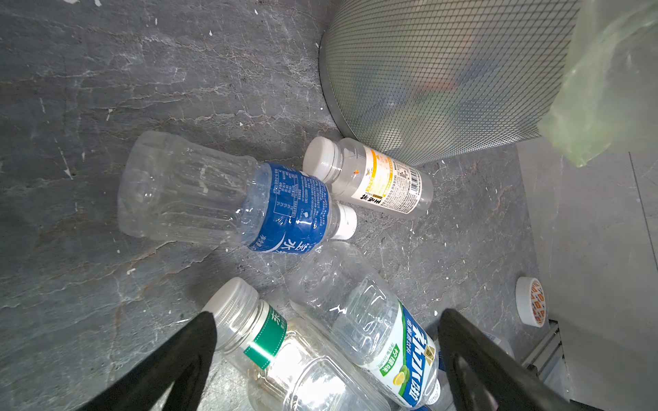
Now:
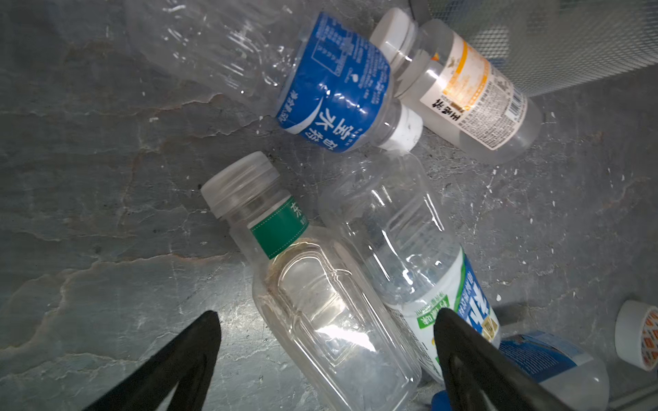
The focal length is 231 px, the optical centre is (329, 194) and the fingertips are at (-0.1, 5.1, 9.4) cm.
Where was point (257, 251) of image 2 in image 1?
[252, 365]
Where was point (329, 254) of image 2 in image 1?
[305, 336]
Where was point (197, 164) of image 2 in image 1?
[177, 297]
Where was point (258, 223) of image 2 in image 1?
[251, 342]
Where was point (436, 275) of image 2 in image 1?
[386, 332]
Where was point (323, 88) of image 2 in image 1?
[284, 228]
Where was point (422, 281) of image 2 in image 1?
[377, 340]
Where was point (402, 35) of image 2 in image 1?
[331, 157]
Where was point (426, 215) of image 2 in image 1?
[372, 292]
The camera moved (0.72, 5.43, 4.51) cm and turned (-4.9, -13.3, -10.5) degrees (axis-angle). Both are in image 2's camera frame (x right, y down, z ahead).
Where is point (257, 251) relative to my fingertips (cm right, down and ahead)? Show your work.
Same point in image 1: (252, 365)
Lens distortion: small, but non-square pixels can throw off triangulation
Estimated depth ≈ 12.0 cm
Right of the camera ≈ -3.7 cm
Down from the camera ≈ 2.8 cm
Offset = (right, down, depth) - fingertips = (-3.7, 2.8, 12.0) - (-0.1, 5.1, 9.4) = (-3.6, -2.3, 2.6) cm
Is that point where the fingertips would close? no
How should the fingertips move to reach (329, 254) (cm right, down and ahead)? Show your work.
Same point in image 1: (305, 336)
Lens distortion: small, but non-square pixels can throw off triangulation
Estimated depth ≈ 12.5 cm
Right of the camera = (x - centre x) * depth / focal length = (329 - 329) * 12.5 / 231 = 0.0 cm
Down from the camera = (y - centre y) * depth / focal length = (254 - 194) * 12.5 / 231 = 3.2 cm
Offset = (right, down, depth) - fingertips = (0.0, 3.2, 12.5) - (-0.1, 5.1, 9.4) = (0.1, -1.9, 3.1) cm
Is that point where the fingertips would close? no
